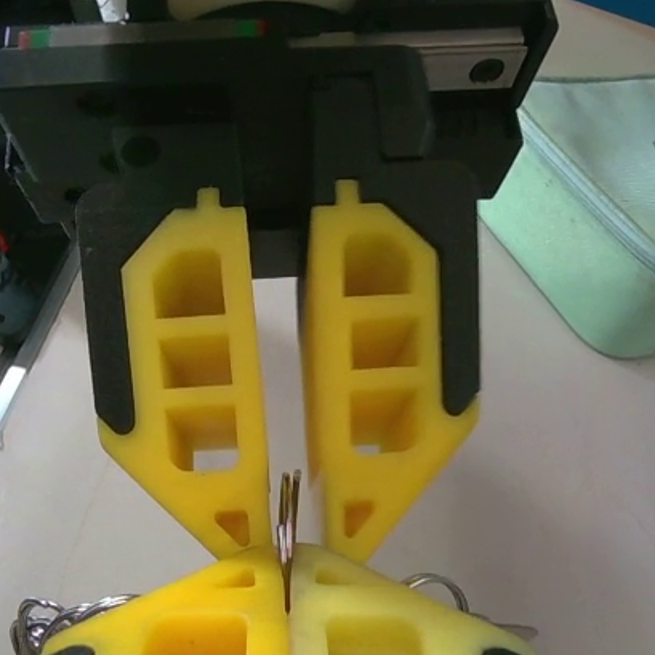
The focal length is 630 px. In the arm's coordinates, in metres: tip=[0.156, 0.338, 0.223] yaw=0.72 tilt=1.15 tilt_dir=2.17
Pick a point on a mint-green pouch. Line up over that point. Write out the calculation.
Mint-green pouch: at (642, 210)
Spot straight below the gripper: below the picture
Gap right in the picture ≈ 0.282 m
Gap up in the picture ≈ 0.310 m
Picture right, in the arm's axes = (cos(yaw), sin(yaw)) = (cos(0.72), sin(0.72)) = (0.752, 0.659)
Picture up, in the arm's axes = (-sin(yaw), cos(yaw)) = (-0.659, 0.752)
Move = gap right × picture right + gap up × picture up = 0.282 × (0.752, 0.659) + 0.310 × (-0.659, 0.752) = (0.008, 0.419) m
Target = tip + move = (0.156, 0.338) + (0.008, 0.419) = (0.164, 0.757) m
Length of the move = √(0.008² + 0.419²) = 0.419 m
Lined up already (within 0.02 m)? 0.419 ≥ 0.02, so no
